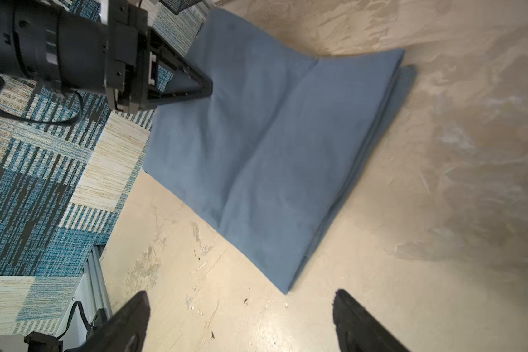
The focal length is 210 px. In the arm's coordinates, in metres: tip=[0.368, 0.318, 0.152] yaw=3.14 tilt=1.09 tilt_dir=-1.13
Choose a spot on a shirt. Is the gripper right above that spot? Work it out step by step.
Shirt: pixel (268, 152)
Spot straight below the gripper: (333, 297)
Offset right in the image: about -0.034 m
Offset up in the image: about 0.141 m
Image right, in the arm's axes = (cos(yaw), sin(yaw)) = (cos(3.14), sin(3.14)) = (-1.000, 0.002)
Image up, in the arm's axes = (-sin(yaw), cos(yaw)) = (-0.002, -1.000)
Move = offset right * image right + offset up * image up = -0.034 * (-1.000, 0.002) + 0.141 * (-0.002, -1.000) = (0.034, -0.141) m
Goal = tip + move = (0.368, 0.318) + (0.034, -0.141) = (0.402, 0.177) m
Distance to move = sqrt(0.034^2 + (-0.141)^2) = 0.145 m
Lined up (within 0.02 m)? 0.145 >= 0.02, so no
